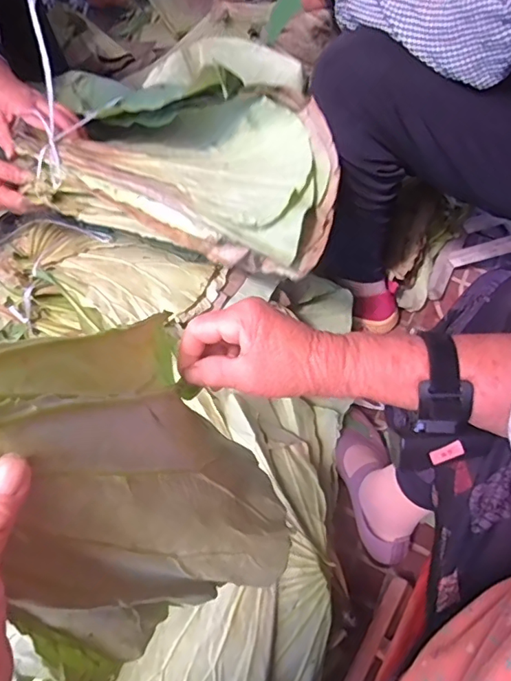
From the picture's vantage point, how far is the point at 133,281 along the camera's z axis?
0.709 m

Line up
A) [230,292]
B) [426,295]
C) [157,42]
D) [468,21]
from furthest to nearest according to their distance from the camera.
1. [157,42]
2. [426,295]
3. [230,292]
4. [468,21]

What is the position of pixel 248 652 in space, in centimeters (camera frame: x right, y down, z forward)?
(-0.8, 36.0, 60.5)

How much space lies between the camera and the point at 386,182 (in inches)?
25.70

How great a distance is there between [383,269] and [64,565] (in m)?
0.684

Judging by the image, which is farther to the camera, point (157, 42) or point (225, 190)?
point (157, 42)

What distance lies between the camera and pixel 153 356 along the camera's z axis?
0.364 metres

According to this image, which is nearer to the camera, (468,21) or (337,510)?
(468,21)

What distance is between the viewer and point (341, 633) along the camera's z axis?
2.066ft

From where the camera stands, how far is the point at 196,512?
323 millimetres

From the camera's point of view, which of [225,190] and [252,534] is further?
[225,190]

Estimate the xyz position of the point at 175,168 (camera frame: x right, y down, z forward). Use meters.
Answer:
(-0.096, -0.206, 0.614)

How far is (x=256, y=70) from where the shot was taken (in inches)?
24.59

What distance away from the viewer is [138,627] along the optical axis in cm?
37.3

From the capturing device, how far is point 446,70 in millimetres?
561

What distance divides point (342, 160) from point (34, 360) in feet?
1.616

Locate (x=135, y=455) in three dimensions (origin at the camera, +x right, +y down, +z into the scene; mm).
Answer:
(-67, 63, 288)

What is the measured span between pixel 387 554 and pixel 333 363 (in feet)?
1.455

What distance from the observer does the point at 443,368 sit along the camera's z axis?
35.4cm

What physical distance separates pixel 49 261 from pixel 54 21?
0.753 m

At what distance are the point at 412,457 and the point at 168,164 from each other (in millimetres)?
442

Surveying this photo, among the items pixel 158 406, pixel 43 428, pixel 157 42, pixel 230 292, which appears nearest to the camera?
pixel 43 428

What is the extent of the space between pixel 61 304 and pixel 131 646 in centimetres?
44.6
